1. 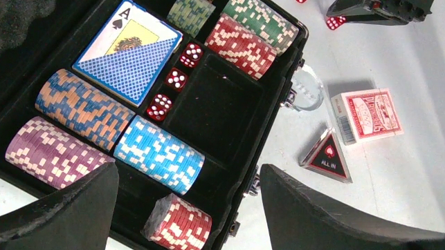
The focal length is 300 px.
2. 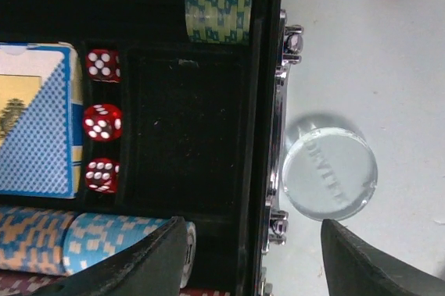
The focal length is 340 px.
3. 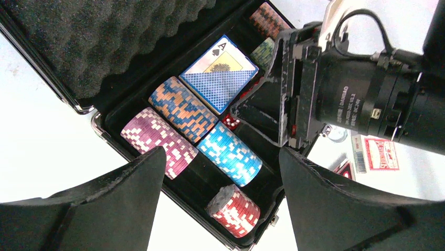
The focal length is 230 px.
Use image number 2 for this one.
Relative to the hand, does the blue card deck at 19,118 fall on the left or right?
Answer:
left
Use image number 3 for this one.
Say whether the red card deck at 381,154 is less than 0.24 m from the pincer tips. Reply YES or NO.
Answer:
NO
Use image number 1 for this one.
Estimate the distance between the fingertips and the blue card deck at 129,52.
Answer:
0.161 m
